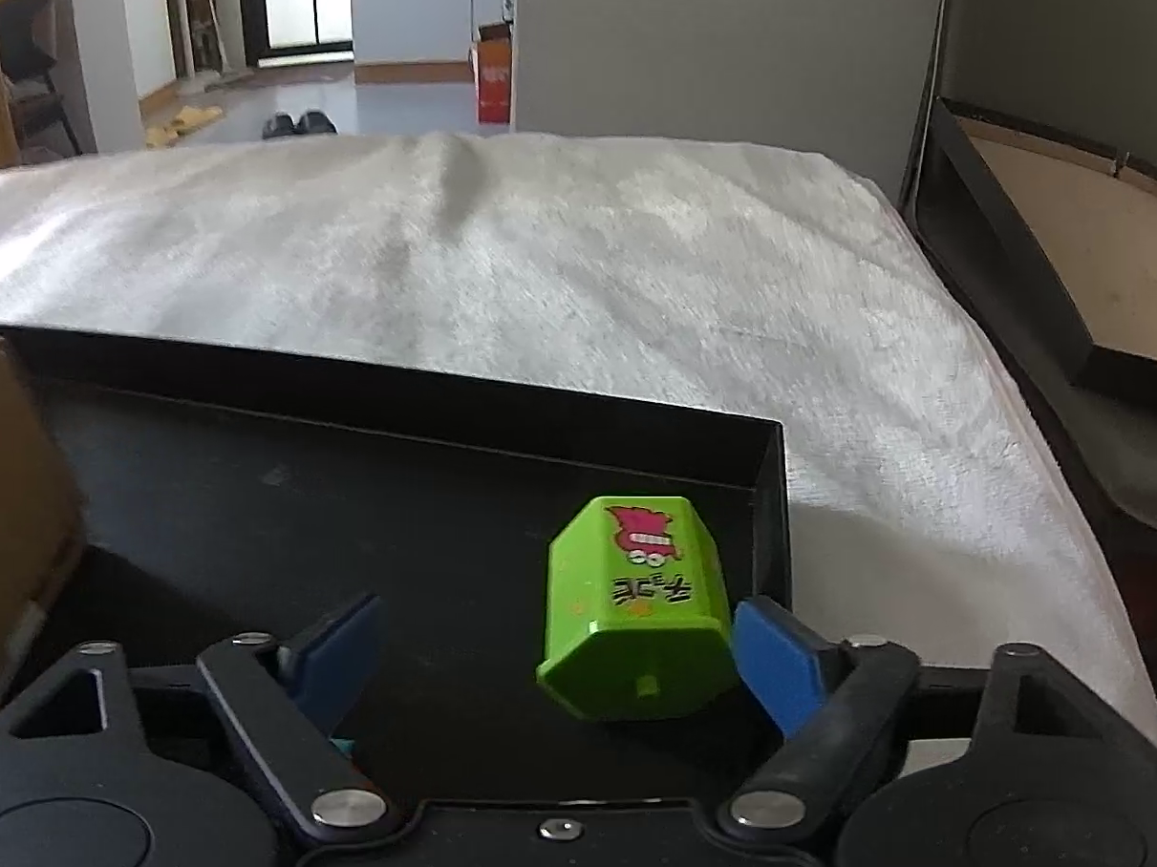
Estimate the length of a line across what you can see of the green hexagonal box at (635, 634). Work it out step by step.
Actual span ≈ 6.2 cm
Edges: (631, 495), (638, 719)
Span in the image = sqrt((638 - 631)^2 + (719 - 495)^2) = 224 px
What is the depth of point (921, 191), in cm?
59.4
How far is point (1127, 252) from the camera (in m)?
0.454
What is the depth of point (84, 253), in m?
0.446
